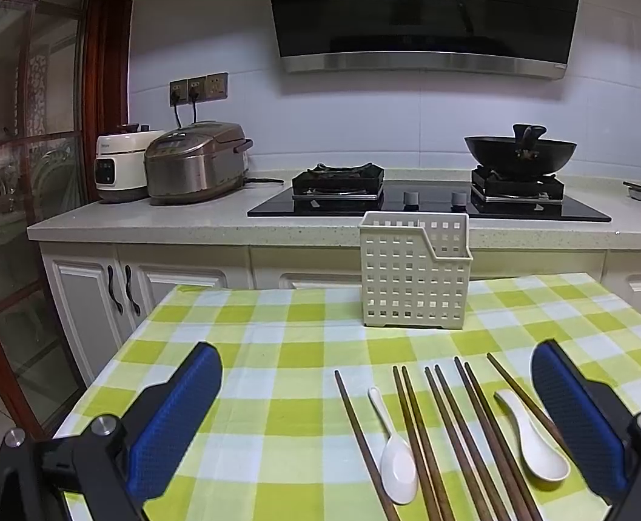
> How far away does the cream plastic lattice utensil basket at pixel (x=413, y=269) sit from the point where this was shot? Round it.
~47 centimeters
> Give me the depth of the desk at pixel (x=270, y=478). Round it.
~28 centimeters
> Where along the depth axis is pixel (x=166, y=113), counting from the camera? Round it.
~131 centimeters
> What distance is pixel (x=417, y=16) from the camera at? Round it.
~87 centimeters
